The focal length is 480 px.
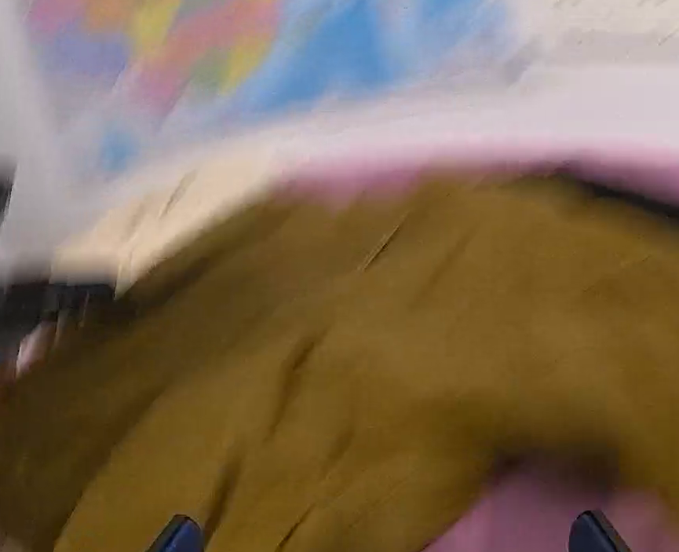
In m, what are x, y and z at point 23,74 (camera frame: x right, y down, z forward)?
(-0.765, -0.542, 0.922)

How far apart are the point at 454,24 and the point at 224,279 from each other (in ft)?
1.320

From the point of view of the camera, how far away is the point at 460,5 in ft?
1.668

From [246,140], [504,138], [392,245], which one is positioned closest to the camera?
[392,245]

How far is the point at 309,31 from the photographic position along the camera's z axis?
1.979 ft

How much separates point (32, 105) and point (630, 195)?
1235 millimetres

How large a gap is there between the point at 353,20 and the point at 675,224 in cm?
45.2

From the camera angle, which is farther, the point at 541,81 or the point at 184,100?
the point at 184,100

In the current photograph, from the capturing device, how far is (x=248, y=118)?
732 millimetres

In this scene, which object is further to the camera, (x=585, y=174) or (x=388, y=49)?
(x=388, y=49)

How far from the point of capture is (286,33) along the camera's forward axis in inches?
24.37

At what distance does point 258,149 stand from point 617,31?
544 millimetres

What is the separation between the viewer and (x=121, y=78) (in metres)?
0.800

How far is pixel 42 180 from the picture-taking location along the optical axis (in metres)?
1.116

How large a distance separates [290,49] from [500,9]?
0.287m

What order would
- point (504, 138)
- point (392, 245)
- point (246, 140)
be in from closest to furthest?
point (392, 245) → point (504, 138) → point (246, 140)

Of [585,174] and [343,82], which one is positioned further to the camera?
[343,82]

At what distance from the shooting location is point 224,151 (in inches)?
31.17

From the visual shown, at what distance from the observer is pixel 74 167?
3.347 feet

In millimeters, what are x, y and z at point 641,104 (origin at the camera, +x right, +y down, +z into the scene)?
(332, -219, 451)

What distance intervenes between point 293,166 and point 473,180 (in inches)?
12.72

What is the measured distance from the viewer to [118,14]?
2.338 ft

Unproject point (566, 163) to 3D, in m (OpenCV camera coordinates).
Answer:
(0.263, -0.146, 0.521)
